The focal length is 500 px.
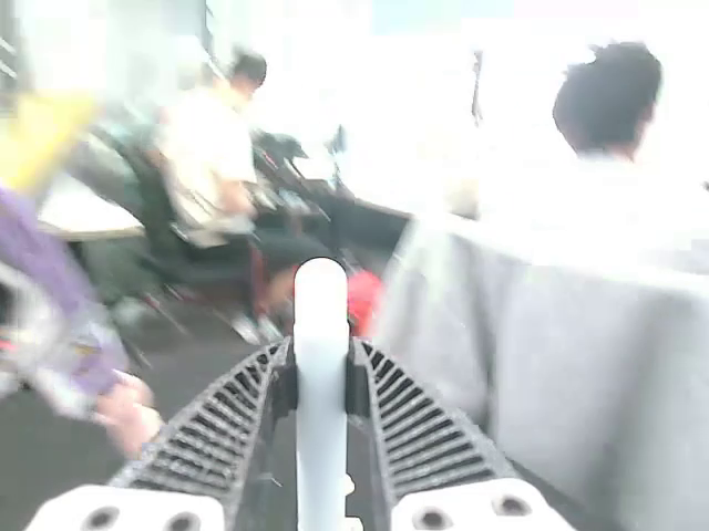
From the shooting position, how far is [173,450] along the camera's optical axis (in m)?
0.086

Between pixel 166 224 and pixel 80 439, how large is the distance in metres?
1.326

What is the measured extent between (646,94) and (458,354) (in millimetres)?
513

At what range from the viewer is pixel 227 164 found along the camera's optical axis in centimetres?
169.2

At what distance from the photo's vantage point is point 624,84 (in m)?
0.799

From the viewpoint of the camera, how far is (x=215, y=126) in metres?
1.673

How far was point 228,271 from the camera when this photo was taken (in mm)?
1864

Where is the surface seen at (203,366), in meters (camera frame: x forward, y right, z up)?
(0.681, -0.198, -0.143)

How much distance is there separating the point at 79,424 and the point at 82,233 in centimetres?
69.2

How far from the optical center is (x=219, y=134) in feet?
5.503

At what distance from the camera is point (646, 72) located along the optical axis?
2.607 feet

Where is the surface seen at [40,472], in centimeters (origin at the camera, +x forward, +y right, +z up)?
(48.9, -30.1, -20.7)

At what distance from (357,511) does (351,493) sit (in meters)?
0.021

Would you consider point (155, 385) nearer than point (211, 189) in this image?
Yes

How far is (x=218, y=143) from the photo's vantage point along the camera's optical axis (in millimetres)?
1676

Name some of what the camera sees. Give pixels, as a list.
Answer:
- pen [319, 366]
- pouch [44, 288]
